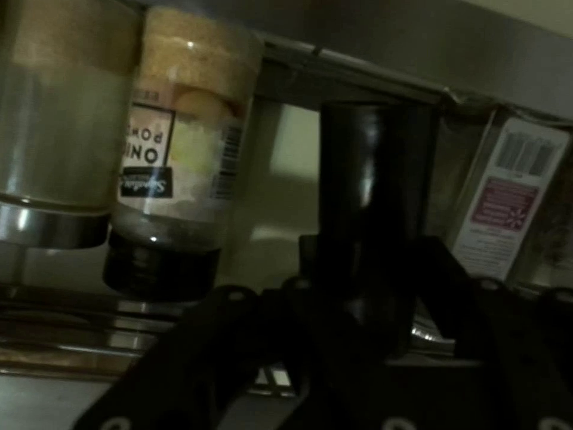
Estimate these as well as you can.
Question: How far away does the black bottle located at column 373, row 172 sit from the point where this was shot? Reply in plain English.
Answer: 5.2 inches.

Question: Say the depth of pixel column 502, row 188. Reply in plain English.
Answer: 6.5 inches from the camera.

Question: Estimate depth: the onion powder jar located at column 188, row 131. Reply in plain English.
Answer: 5.9 inches, roughly.

